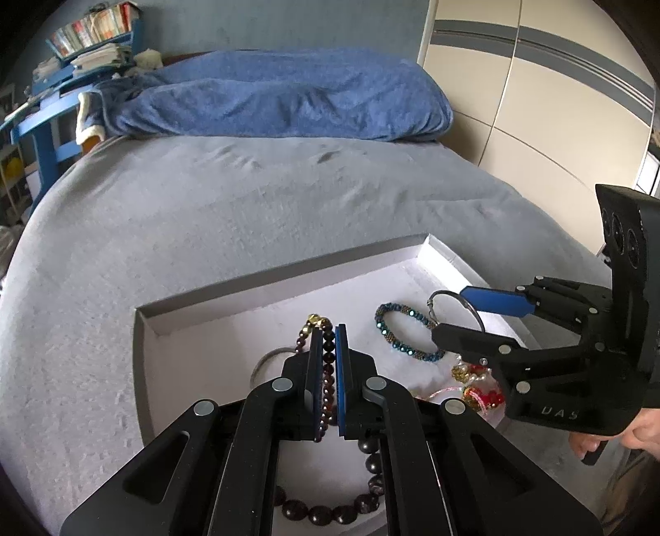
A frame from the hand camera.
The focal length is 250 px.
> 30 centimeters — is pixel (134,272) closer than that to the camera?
yes
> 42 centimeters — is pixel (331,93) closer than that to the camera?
no
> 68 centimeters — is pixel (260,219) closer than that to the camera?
yes
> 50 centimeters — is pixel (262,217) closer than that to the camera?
yes
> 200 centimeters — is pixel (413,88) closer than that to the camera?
yes
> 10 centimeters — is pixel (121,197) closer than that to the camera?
no
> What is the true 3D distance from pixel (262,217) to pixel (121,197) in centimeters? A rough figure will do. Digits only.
27
